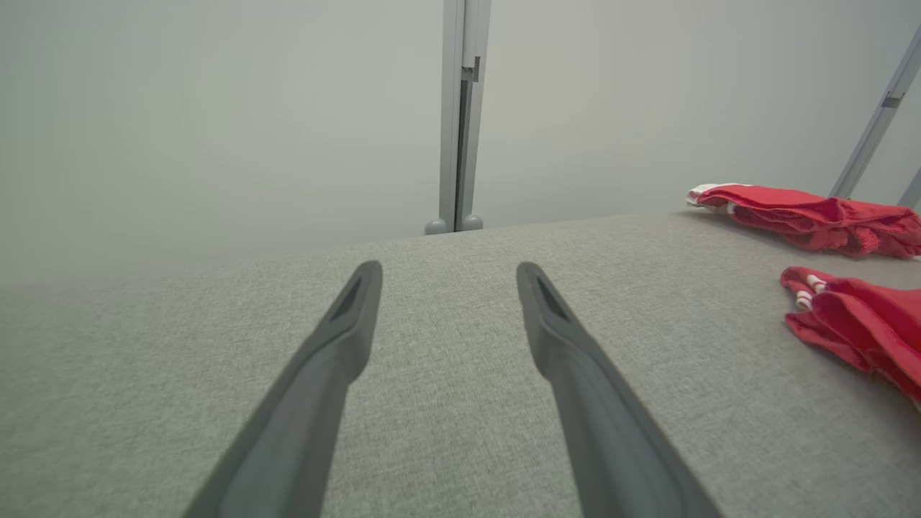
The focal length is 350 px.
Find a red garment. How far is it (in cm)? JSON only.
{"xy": [852, 227], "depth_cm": 29.7}
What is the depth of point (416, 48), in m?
0.50
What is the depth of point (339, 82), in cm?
49.0
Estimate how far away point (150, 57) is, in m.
0.41
